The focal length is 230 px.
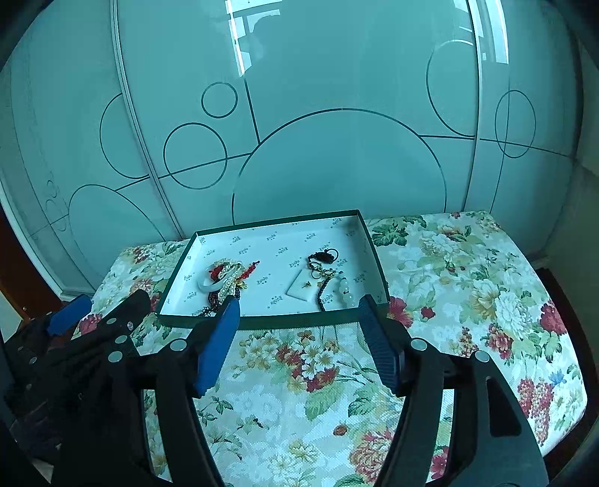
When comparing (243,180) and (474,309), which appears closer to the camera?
(474,309)

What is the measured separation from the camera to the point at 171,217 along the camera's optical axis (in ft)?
1.664

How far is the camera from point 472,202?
45.7cm

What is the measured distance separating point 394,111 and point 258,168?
0.285 m

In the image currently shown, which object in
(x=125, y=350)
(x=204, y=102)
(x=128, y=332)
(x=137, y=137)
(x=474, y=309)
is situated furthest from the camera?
(x=137, y=137)

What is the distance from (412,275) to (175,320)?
0.359 meters

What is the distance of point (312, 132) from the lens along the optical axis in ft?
1.269

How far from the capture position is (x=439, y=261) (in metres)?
0.325

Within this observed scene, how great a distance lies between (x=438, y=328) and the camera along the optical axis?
0.243 m

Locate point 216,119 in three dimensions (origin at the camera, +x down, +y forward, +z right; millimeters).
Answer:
(-227, 368, -155)

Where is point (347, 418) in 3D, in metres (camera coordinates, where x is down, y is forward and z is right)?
(0.183, 0.184, 0.050)

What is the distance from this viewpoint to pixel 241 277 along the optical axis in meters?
0.352

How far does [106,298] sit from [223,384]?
36.9 cm

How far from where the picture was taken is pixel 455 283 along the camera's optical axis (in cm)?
28.9

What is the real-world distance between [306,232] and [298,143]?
167 millimetres

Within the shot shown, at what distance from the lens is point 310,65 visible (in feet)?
1.008

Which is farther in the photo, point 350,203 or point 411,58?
point 350,203

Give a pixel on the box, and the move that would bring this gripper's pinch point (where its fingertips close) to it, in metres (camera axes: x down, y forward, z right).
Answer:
(273, 322), offset (0.064, 0.145, -0.033)
